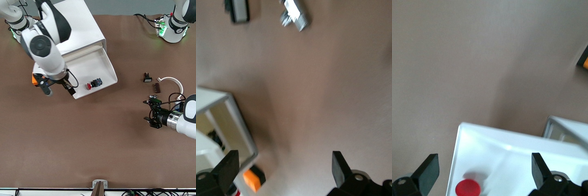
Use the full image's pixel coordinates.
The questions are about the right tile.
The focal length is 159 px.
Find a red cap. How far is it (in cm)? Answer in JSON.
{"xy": [467, 188], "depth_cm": 23.9}
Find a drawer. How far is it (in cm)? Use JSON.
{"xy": [503, 159], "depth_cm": 24.9}
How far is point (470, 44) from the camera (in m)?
0.360
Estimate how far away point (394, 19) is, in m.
0.345
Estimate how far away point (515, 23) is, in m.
0.354
